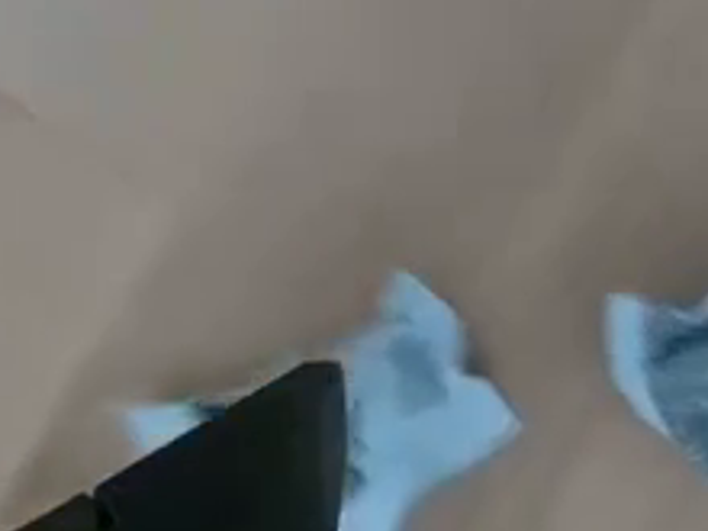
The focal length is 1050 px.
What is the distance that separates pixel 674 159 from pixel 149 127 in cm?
8.2

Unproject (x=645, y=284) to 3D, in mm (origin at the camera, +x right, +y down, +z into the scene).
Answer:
(46, 3, 158)

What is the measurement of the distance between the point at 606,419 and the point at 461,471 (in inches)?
0.97

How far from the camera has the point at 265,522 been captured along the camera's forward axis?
3.35 inches

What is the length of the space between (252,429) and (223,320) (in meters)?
0.083

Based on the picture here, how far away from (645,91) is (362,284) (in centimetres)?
5.3

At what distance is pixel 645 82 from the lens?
0.153 m

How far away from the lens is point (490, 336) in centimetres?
16.4

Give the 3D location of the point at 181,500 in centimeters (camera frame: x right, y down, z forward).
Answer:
(-1.2, 1.6, 7.7)

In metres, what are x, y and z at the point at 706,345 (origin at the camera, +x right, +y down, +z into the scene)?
(0.053, 0.012, 0.151)

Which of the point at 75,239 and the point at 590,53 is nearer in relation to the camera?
the point at 590,53

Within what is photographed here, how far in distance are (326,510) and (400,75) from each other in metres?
0.080

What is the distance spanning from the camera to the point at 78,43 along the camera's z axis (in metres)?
0.170

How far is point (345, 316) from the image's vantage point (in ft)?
0.552

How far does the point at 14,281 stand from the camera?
17.9 cm

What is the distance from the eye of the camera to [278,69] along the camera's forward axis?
0.539ft

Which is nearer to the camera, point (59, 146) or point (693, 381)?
point (693, 381)

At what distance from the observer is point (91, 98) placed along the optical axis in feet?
0.561

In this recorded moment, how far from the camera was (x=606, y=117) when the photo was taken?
0.155 metres

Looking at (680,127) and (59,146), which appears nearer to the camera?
(680,127)

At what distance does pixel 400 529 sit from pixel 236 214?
57mm
